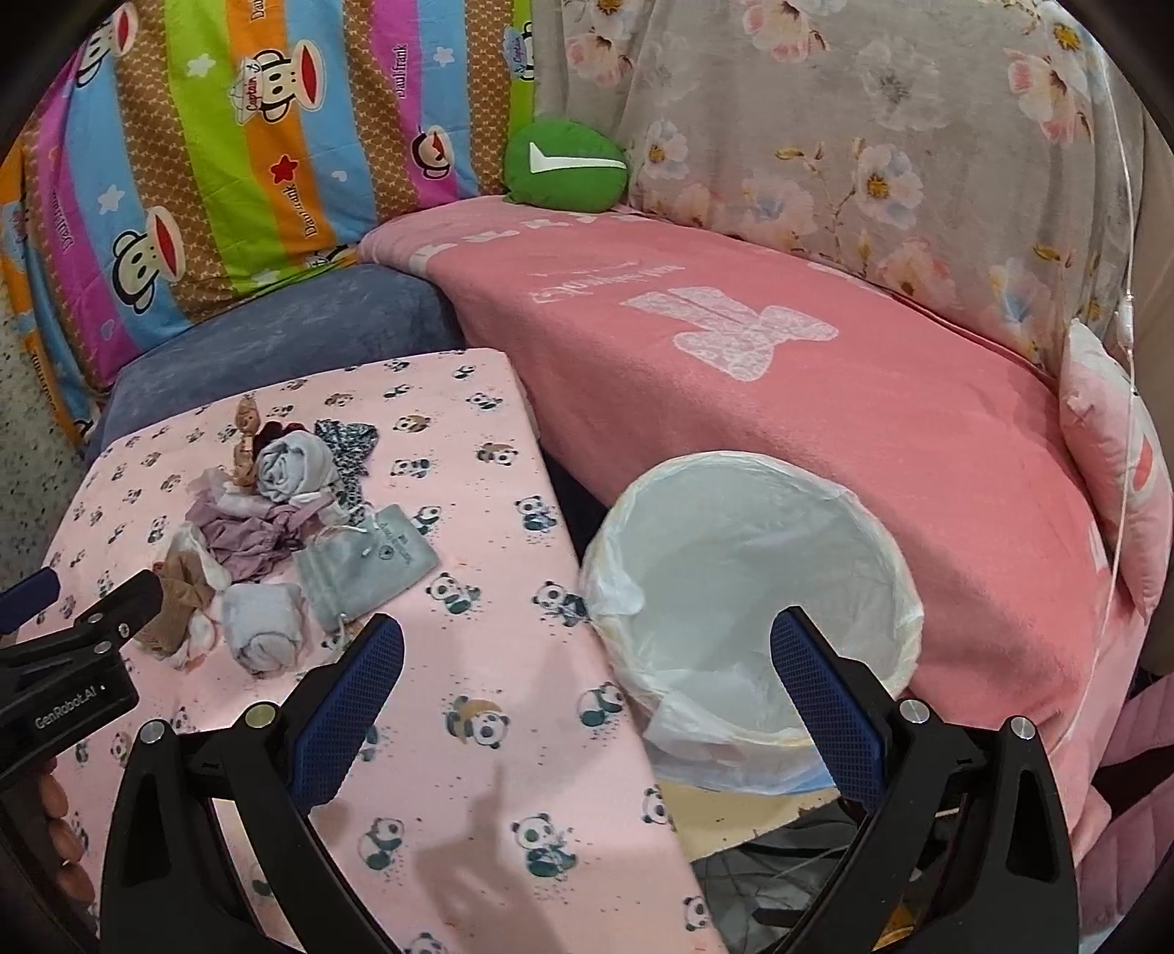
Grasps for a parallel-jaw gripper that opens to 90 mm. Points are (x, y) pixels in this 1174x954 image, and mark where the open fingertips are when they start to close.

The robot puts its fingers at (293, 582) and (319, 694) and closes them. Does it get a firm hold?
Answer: No

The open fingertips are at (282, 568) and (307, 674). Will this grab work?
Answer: Yes

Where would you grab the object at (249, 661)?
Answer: [[274, 579], [278, 674]]

